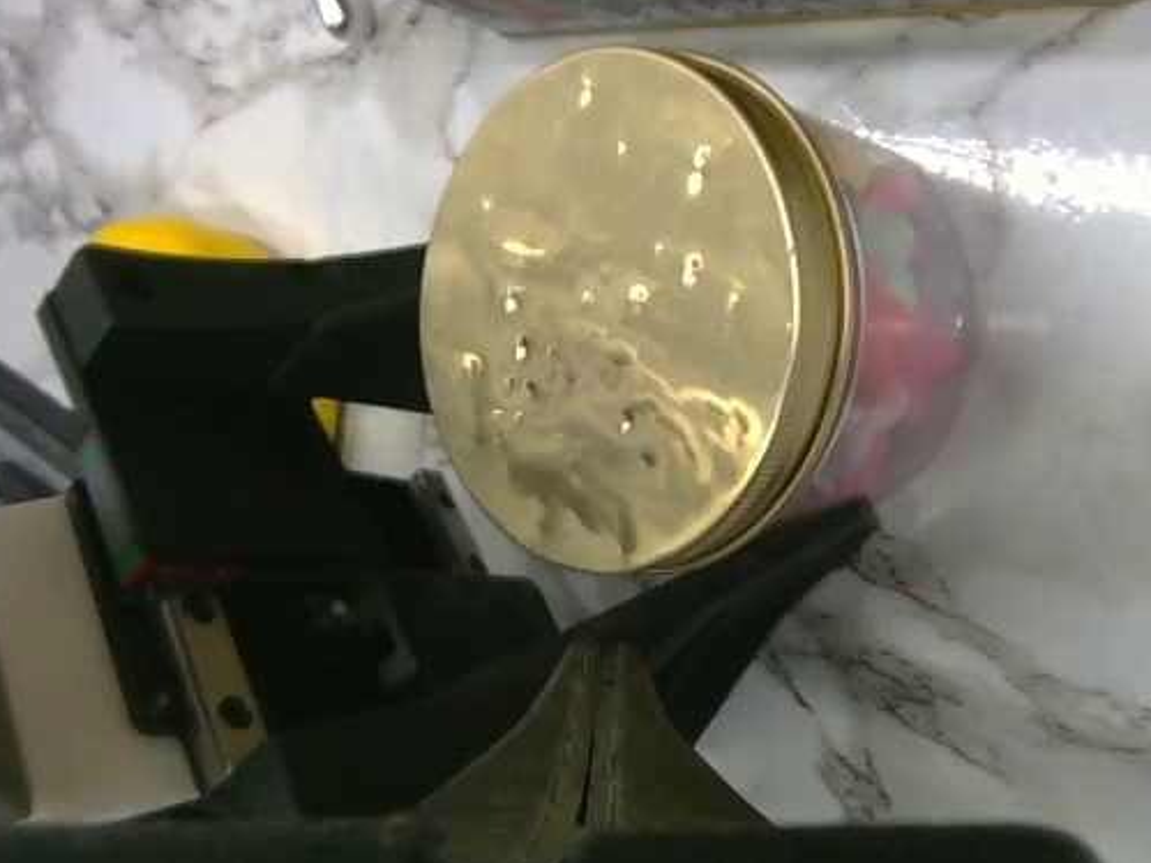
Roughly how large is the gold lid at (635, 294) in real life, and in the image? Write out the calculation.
Physical size ≈ 7.8 cm
Endpoints: (592, 571), (673, 56)
Size in the image = √((673 - 592)² + (571 - 56)²) = 521 px
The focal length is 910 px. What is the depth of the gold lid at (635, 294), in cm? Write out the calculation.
Depth = focal length × physical size / size in the image = 910 × 7.8 / 521 = 13.6 cm
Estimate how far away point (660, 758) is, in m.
0.095
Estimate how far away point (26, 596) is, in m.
0.140
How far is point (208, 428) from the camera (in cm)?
16.8
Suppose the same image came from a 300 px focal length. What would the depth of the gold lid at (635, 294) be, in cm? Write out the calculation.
Depth = focal length × physical size / size in the image = 300 × 7.8 / 521 = 4.5 cm
